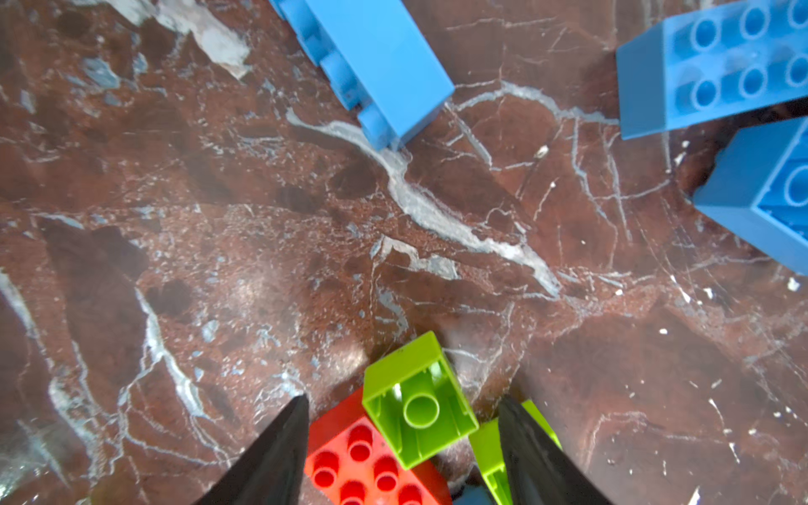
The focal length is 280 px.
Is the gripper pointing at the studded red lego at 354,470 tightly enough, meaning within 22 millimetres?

no

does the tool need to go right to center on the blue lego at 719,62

yes

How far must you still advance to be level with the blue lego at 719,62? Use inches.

About 1.8 inches.

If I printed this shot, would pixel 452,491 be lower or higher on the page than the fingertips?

Lower.

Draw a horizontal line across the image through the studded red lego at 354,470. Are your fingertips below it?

No.

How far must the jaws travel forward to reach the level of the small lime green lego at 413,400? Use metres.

Approximately 0.011 metres.

